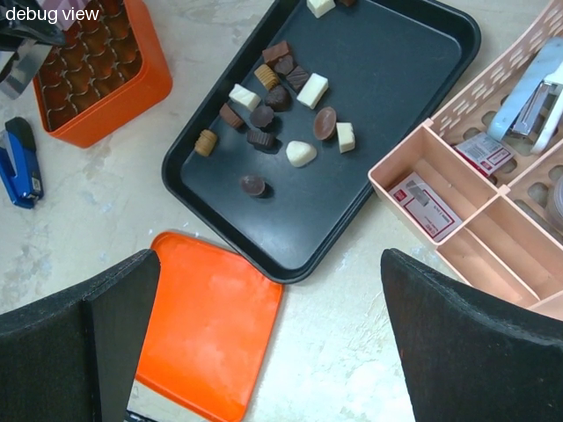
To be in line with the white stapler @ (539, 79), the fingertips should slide 24 centimeters to the right.
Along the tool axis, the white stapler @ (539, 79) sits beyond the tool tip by 23 centimeters.
